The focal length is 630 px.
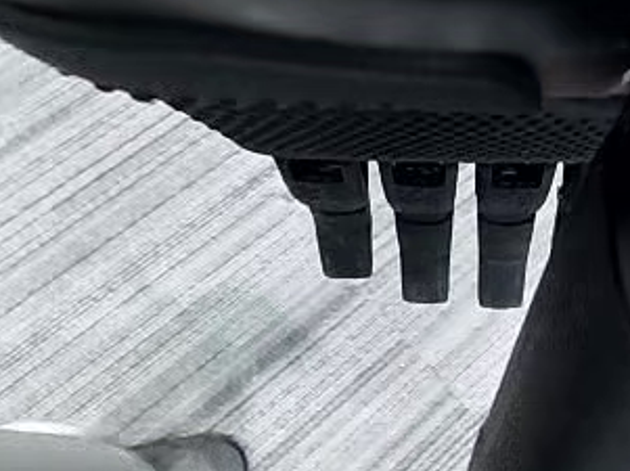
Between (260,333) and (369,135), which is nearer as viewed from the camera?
(369,135)

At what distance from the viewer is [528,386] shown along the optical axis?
64mm

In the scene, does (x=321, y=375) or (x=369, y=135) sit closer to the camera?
(x=369, y=135)

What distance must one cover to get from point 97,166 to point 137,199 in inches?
1.63

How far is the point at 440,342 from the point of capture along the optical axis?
0.571m

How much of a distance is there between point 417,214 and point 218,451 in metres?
0.426

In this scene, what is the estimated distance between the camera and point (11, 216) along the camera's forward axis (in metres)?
0.594

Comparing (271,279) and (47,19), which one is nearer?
(47,19)

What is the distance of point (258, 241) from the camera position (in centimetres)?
58.0

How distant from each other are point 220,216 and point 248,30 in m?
0.527

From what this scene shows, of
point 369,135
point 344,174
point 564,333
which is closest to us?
point 564,333

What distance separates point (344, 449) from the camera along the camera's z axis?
1.811 ft

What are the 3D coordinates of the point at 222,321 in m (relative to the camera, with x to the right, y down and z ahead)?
(-0.074, 0.074, 0.572)

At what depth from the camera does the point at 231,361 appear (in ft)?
1.863

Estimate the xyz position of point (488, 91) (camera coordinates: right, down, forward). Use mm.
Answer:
(16, -14, 60)

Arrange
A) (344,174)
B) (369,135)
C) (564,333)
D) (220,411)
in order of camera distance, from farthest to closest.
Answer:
(220,411) → (344,174) → (369,135) → (564,333)

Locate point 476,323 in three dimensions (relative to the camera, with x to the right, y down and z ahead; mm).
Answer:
(148, 83, 578)

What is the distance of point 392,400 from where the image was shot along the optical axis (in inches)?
22.04

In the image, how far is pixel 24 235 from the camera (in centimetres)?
59.1

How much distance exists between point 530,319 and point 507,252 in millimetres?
102

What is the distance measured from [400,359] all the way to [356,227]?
16.54 inches

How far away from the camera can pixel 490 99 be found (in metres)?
0.061
